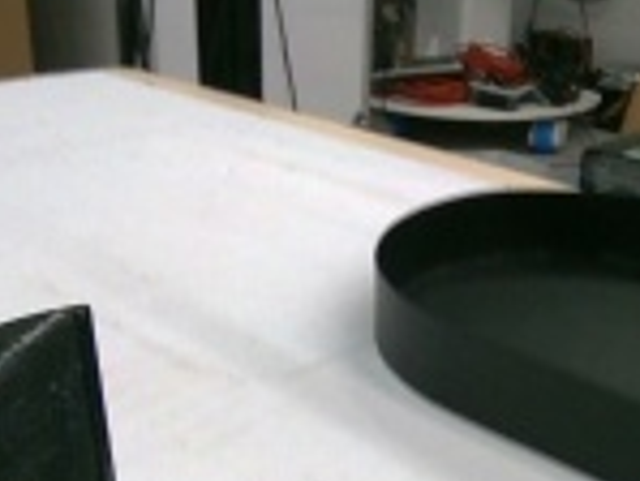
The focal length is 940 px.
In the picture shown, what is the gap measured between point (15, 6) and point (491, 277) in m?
2.10

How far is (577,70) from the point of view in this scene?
11.258ft

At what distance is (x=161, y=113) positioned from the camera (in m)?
0.64

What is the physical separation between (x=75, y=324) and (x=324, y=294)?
27.8 centimetres

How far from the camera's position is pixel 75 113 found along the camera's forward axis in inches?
25.12

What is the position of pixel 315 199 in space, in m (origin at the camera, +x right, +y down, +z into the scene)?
(-0.001, -0.020, 0.474)

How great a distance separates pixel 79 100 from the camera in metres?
0.67

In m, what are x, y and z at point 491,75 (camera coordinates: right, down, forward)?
(0.619, -0.589, 3.327)

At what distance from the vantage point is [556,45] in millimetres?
3448

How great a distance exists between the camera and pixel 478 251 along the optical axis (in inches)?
15.38

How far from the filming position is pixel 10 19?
225.5 cm

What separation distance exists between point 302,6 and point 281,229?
8.289 feet

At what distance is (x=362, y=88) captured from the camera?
3113 millimetres

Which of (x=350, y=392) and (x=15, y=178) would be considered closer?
(x=350, y=392)

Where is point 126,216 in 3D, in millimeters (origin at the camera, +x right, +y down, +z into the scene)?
(-87, -10, 449)

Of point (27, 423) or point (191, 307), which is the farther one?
point (191, 307)

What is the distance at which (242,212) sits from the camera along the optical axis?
0.46m

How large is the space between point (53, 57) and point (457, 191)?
2.42 meters

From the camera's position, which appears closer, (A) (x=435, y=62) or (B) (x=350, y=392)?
(B) (x=350, y=392)

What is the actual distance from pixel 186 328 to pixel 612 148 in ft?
5.20

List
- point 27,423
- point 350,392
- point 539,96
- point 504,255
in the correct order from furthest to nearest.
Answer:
1. point 539,96
2. point 504,255
3. point 350,392
4. point 27,423

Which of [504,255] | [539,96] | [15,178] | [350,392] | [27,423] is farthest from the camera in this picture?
[539,96]

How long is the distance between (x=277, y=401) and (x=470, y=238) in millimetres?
134
